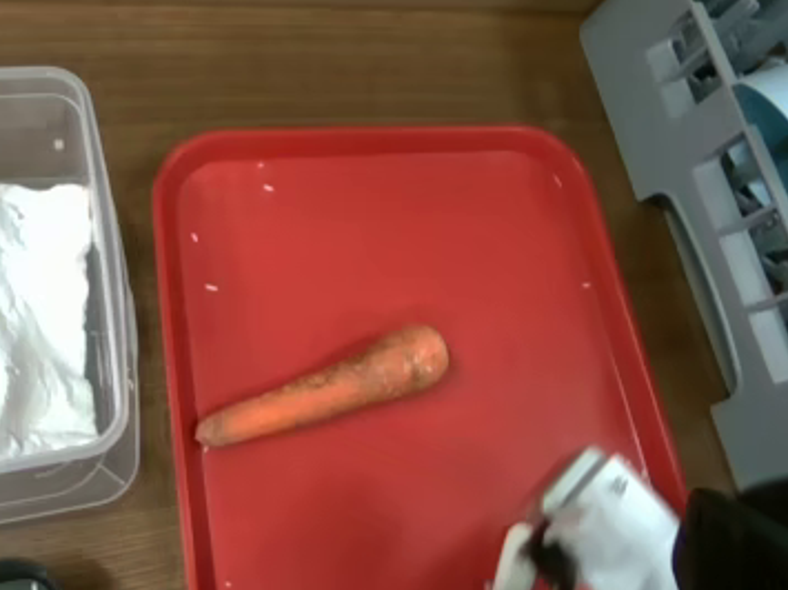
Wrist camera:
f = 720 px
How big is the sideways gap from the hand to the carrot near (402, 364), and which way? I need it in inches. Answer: 1.5 in right, approximately.
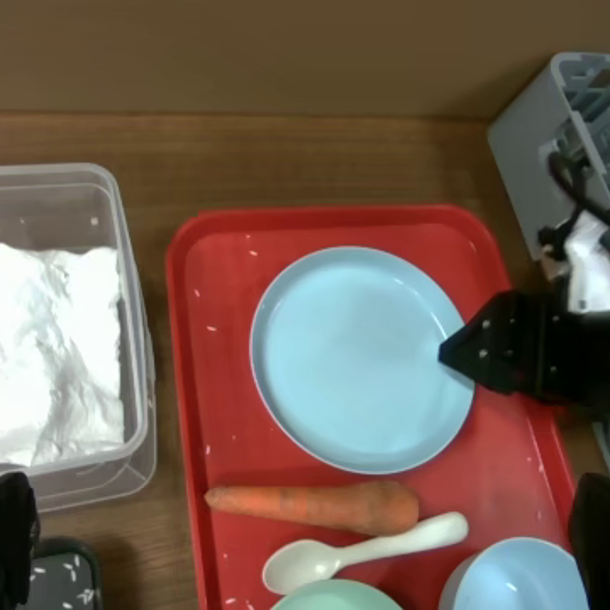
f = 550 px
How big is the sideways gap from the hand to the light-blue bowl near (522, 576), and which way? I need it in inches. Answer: 6.2 in right, approximately.
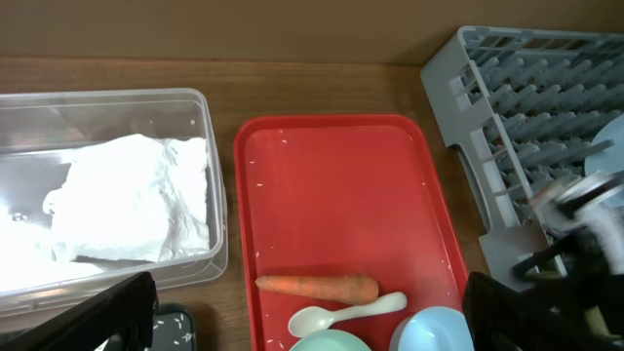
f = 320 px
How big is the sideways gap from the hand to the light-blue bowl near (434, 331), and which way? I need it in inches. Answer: 6.1 in right, approximately.
